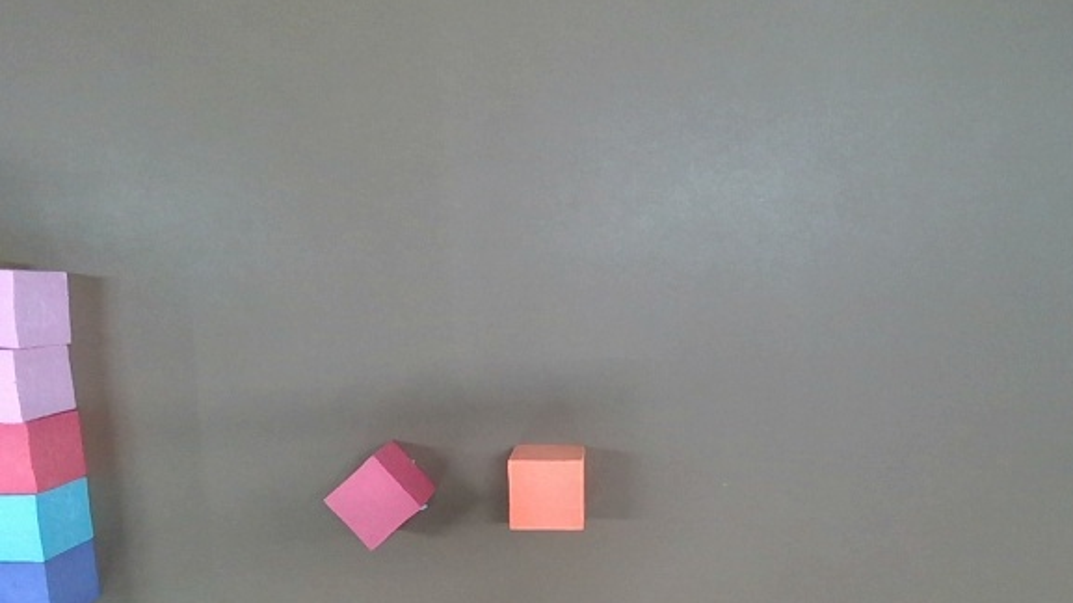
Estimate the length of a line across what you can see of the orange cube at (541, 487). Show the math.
Physical size ≈ 6.0 cm
Edge pixels: (510, 487), (582, 487)
Size in pixels = 582 - 510 = 72 px
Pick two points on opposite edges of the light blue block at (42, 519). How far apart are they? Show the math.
Physical size ≈ 5.7 cm
Edge pixels: (37, 493), (51, 557)
Size in pixels = √((51 - 37)² + (557 - 493)²) = 66 px
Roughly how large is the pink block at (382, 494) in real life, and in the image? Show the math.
Physical size ≈ 7.4 cm
Edge pixels: (349, 525), (415, 465)
Size in pixels = √((415 - 349)² + (525 - 465)²) = 89 px
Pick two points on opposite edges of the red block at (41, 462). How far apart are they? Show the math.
Physical size ≈ 5.9 cm
Edge pixels: (35, 422), (45, 490)
Size in pixels = √((45 - 35)² + (490 - 422)²) = 69 px
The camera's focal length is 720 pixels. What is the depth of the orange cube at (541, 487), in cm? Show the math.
Distance from the camera = focal length · physical size / size in pixels = 720 · 6.0 / 72 = 60.0 cm
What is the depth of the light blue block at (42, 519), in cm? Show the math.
Distance from the camera = focal length · physical size / size in pixels = 720 · 5.7 / 66 = 62.2 cm
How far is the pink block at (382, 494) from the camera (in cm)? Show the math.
Distance from the camera = focal length · physical size / size in pixels = 720 · 7.4 / 89 = 59.9 cm
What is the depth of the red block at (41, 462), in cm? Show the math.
Distance from the camera = focal length · physical size / size in pixels = 720 · 5.9 / 69 = 61.6 cm
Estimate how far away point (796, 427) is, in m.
0.641
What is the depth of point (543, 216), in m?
0.612
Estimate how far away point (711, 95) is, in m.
0.594
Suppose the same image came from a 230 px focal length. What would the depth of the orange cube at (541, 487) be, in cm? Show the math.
Distance from the camera = focal length · physical size / size in pixels = 230 · 6.0 / 72 = 19.2 cm
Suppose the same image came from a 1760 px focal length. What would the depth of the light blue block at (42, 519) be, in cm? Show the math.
Distance from the camera = focal length · physical size / size in pixels = 1760 · 5.7 / 66 = 152.0 cm
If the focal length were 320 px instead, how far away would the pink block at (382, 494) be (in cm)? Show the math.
Distance from the camera = focal length · physical size / size in pixels = 320 · 7.4 / 89 = 26.6 cm
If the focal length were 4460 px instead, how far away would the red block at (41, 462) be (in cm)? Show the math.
Distance from the camera = focal length · physical size / size in pixels = 4460 · 5.9 / 69 = 381.4 cm
